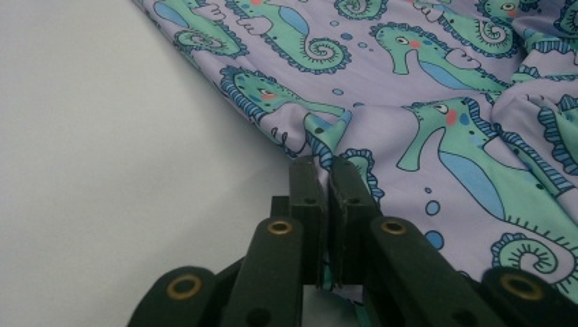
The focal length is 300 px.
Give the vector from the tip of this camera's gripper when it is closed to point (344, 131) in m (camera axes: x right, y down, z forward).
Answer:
(0.013, -0.021, 0.008)

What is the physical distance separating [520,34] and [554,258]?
0.627 ft

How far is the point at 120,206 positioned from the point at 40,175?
0.125 ft

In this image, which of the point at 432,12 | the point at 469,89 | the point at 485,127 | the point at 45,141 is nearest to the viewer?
the point at 45,141

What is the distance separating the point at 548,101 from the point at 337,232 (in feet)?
0.483

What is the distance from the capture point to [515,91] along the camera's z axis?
0.156 m

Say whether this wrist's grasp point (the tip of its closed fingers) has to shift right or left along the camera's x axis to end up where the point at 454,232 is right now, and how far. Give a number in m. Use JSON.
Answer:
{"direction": "right", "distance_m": 0.047}

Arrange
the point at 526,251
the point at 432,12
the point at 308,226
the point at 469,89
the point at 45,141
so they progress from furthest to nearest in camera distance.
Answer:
the point at 432,12, the point at 469,89, the point at 45,141, the point at 526,251, the point at 308,226

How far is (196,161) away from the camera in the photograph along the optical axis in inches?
5.12

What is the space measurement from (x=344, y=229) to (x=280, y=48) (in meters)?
0.145

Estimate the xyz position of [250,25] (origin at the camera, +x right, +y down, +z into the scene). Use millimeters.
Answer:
(-26, -93, 198)

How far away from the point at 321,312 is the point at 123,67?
0.523ft

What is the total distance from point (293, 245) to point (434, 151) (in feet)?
0.311

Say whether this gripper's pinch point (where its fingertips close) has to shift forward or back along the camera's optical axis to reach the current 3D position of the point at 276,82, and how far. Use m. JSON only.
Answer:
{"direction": "forward", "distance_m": 0.054}

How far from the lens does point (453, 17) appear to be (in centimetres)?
22.4

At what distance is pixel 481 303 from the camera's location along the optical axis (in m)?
0.049

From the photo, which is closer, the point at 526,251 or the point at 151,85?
the point at 526,251

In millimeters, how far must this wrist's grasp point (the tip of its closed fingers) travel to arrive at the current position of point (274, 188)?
20

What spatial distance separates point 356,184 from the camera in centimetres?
8.6

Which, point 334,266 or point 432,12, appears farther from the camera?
point 432,12

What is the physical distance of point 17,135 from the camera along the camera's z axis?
0.427 feet

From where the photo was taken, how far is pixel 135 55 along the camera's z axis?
169mm

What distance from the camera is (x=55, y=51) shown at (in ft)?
0.545

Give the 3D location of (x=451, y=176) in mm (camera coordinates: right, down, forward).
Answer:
(67, 5, 121)

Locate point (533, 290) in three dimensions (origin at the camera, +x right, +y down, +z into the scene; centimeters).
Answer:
(4.6, 2.4, 5.5)

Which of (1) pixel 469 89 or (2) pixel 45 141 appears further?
(1) pixel 469 89

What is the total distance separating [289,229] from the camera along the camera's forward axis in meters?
0.070
